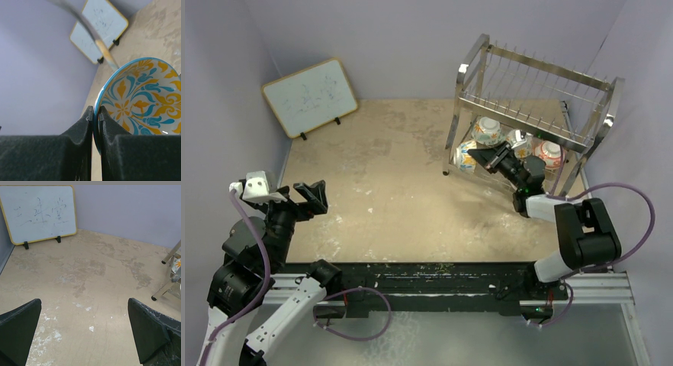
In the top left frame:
Of the blue-and-orange bowl located at (140, 98) and the spot at pixel (59, 141), the camera is farther from the blue-and-orange bowl located at (140, 98).
The spot at pixel (165, 112) sits deeper in the scene than the spot at pixel (69, 134), by 9.3 cm.
From the viewpoint of this photo, the spot at pixel (25, 150) is 3.3 cm away.
Of the spot at pixel (159, 32) and the spot at pixel (6, 16), the more distant from the viewpoint is the spot at pixel (6, 16).
